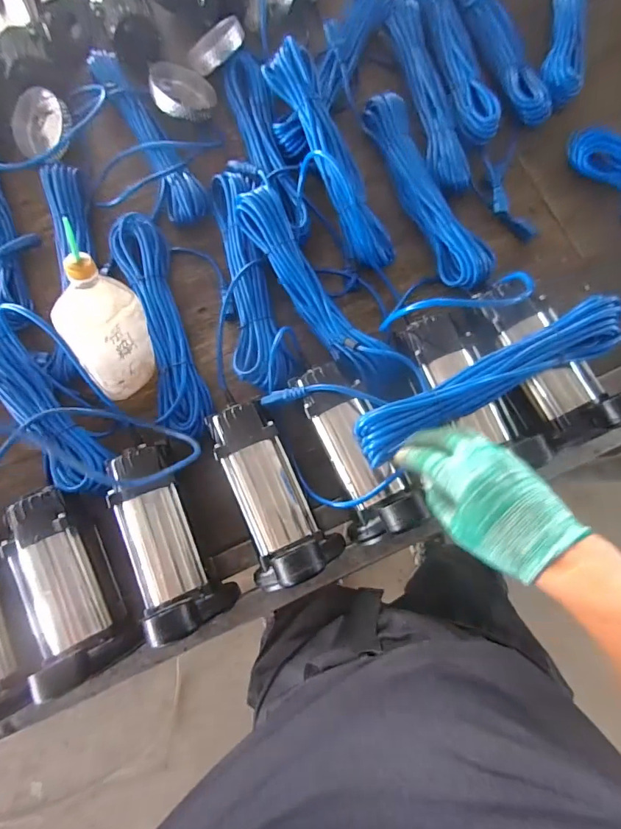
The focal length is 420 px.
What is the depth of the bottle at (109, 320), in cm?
53.1
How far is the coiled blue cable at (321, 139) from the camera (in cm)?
64.0
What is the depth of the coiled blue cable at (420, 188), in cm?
66.6
